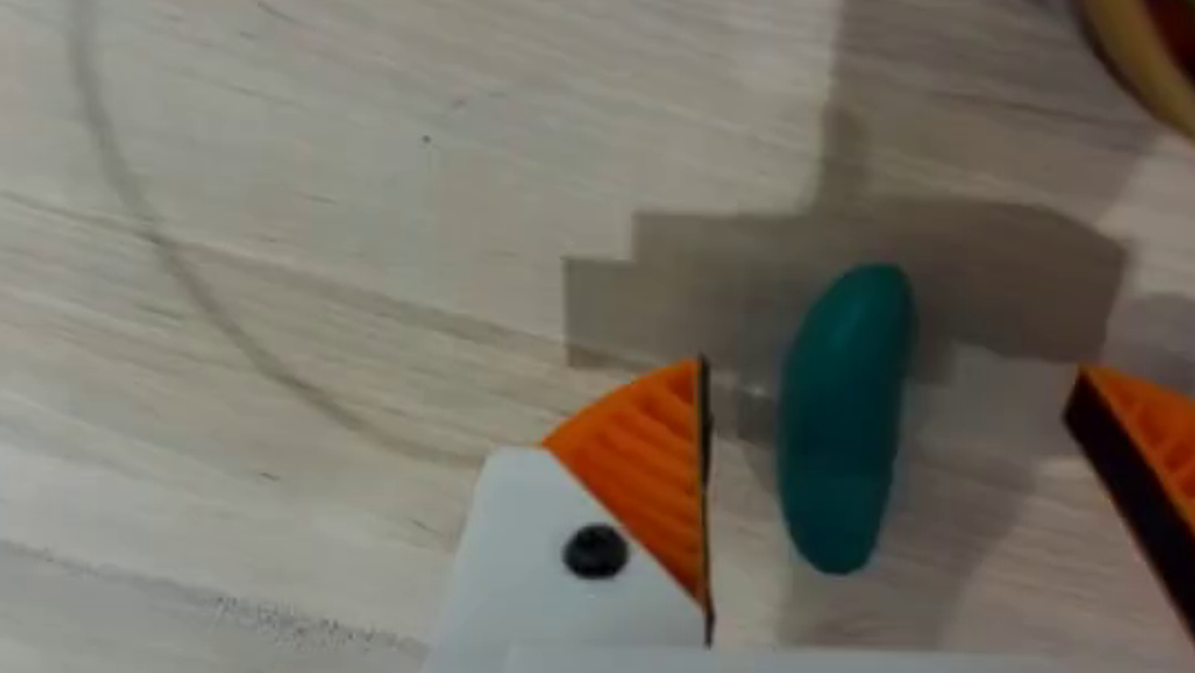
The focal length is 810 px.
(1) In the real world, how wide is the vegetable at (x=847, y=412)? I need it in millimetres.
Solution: Best guess: 32 millimetres.
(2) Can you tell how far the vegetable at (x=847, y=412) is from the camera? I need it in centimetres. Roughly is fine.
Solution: The vegetable at (x=847, y=412) sits about 20 centimetres away.
